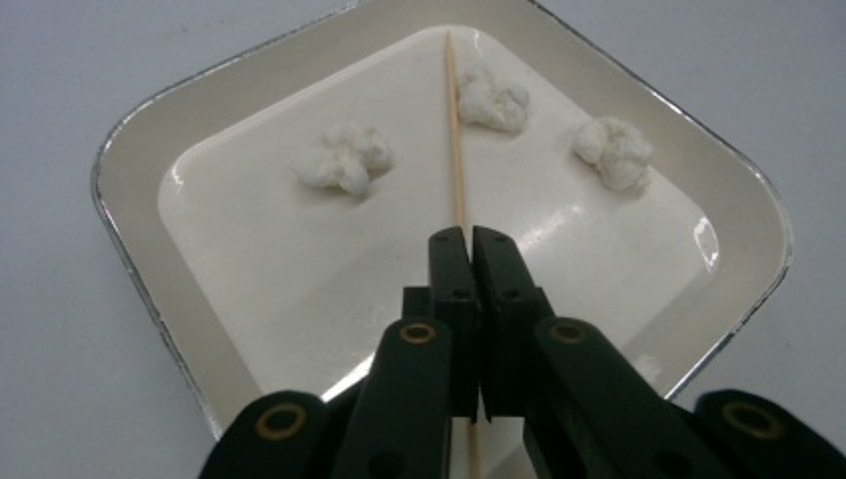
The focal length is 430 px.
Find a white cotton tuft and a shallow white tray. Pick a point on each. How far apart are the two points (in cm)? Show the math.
White cotton tuft: at (611, 146), depth: about 13.0 cm
Shallow white tray: at (274, 264), depth: about 12.3 cm
Offset in the image plane: about 10.5 cm
Depth offset = 13.0 - 12.3 = 0.7 cm
Straight-line distance = sqrt(offset in the image plane^2 + depth offset^2) = sqrt(10.5^2 + 0.7^2) = 10.5 cm
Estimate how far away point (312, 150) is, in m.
0.129
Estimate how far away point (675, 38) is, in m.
0.175
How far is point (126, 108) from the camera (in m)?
0.151
